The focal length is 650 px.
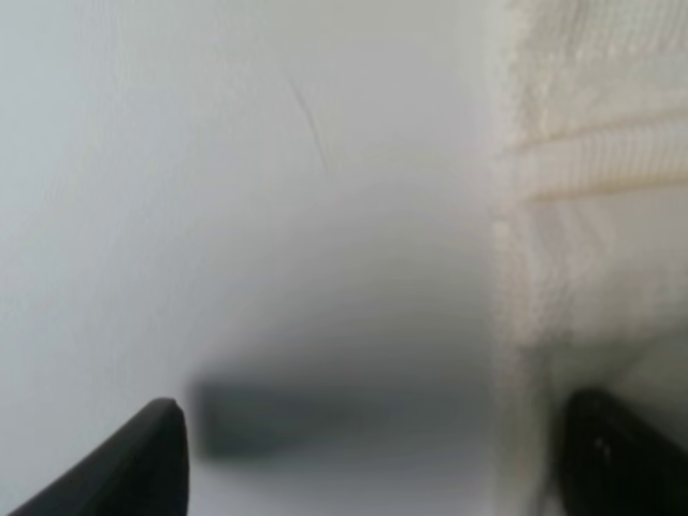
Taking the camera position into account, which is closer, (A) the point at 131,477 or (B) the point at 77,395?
(A) the point at 131,477

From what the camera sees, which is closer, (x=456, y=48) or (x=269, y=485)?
(x=456, y=48)

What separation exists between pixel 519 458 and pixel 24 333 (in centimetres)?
10.0

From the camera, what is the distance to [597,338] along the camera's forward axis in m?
0.12

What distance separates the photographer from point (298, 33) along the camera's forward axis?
0.347 ft

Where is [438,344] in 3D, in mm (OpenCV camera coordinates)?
(17, 16, 125)

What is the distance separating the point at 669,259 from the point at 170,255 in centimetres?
8.8

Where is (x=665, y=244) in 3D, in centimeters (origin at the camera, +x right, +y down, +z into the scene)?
(5.4, -0.3, 11.3)

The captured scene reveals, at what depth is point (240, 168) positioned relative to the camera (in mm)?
114

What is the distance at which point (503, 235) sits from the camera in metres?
0.12

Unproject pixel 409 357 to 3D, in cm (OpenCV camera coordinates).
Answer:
(1.1, 1.9, 12.7)

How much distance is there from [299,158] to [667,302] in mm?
69

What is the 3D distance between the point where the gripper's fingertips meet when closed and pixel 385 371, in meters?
0.01

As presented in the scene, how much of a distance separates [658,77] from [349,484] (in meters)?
0.10

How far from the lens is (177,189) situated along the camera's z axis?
4.55 inches

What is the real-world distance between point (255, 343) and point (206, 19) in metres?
0.06

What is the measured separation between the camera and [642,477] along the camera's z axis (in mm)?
93

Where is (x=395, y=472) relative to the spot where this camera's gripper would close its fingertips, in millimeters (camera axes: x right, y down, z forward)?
(6, 14, 12)

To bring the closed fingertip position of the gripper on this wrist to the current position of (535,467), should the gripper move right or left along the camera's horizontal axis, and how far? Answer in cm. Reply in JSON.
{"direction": "right", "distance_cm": 3.3}

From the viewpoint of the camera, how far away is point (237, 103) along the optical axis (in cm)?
11.0

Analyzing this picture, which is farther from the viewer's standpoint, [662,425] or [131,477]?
[662,425]

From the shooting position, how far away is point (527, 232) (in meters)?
0.12

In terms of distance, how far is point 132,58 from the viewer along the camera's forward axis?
0.11 metres

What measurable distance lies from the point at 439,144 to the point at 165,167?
0.05m
